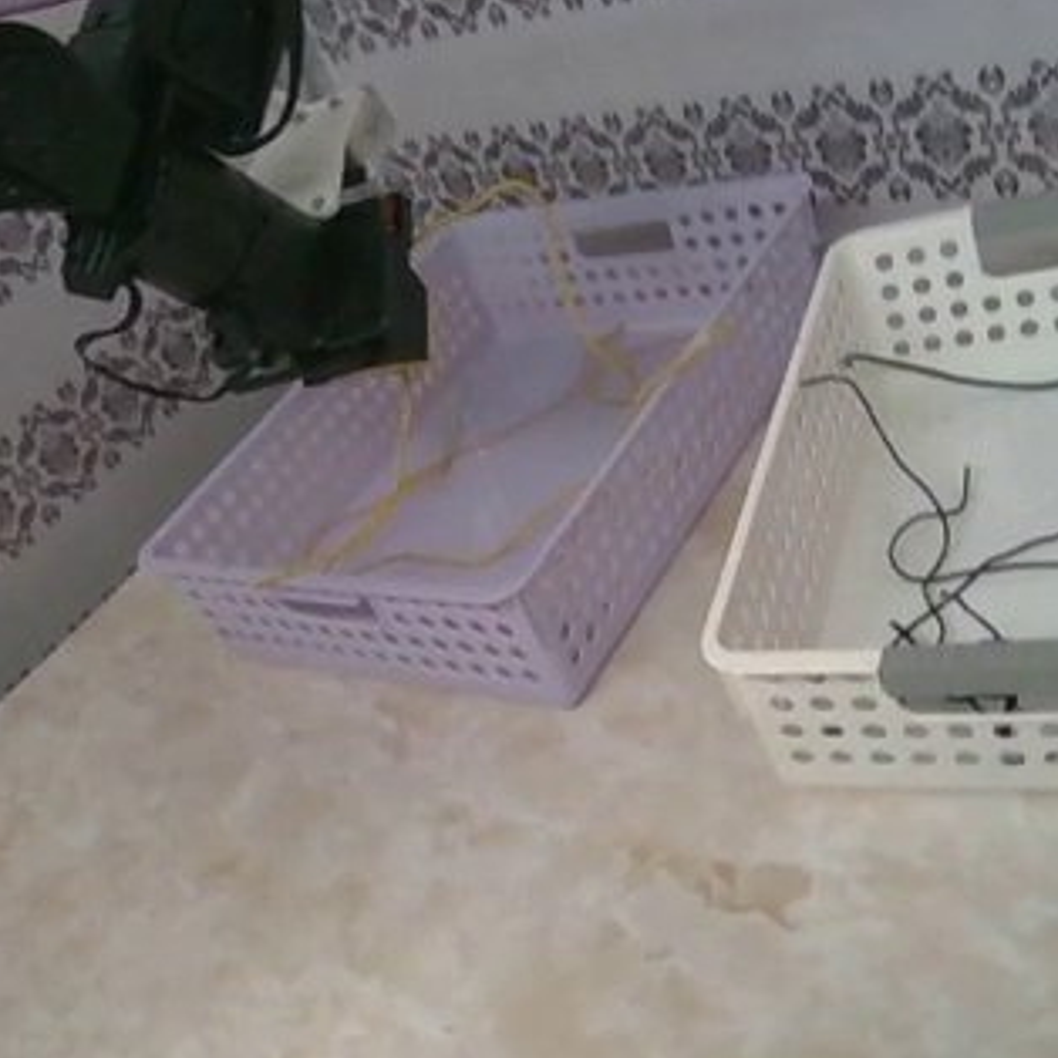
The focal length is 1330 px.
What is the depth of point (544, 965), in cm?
50.6
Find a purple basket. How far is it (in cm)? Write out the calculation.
Location: (668, 264)
Edges: (322, 666), (764, 180)
Size in the image = sqrt((764 - 322)**2 + (666 - 180)**2) = 657 px
Real size ~ 35.4 cm
Depth = focal length * real size / size in the image = 1330 * 35.4 / 657 = 71.7 cm
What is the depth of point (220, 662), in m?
0.752
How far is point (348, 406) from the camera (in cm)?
80.9
